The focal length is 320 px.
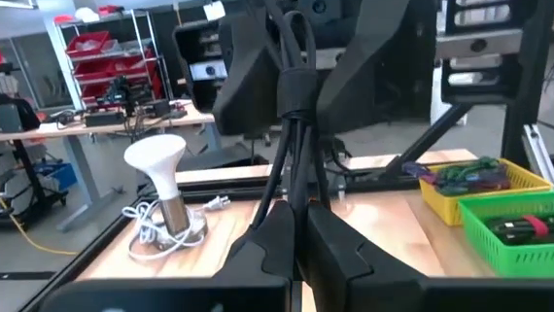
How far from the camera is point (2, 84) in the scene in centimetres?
231.7

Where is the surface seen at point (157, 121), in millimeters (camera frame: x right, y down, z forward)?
(-712, -209, 1869)

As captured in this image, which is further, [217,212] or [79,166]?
[79,166]

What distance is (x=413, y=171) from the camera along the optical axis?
494 mm

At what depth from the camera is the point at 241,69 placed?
0.136 metres

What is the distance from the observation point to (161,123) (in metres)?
1.860

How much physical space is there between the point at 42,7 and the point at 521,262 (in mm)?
5767

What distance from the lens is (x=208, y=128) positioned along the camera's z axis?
2103mm

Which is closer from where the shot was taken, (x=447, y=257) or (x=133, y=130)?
(x=447, y=257)

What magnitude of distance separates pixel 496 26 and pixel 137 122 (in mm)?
1989

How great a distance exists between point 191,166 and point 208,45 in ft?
3.986

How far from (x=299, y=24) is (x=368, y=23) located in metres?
0.033

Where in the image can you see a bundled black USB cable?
(294, 91)

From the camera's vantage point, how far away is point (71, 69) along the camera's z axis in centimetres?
449.2

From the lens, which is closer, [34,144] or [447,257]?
[447,257]

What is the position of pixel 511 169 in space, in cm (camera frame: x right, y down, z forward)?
(37.3, 2.2, 50.1)

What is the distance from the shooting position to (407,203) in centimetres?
55.5

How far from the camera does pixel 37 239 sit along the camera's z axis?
2.319 meters
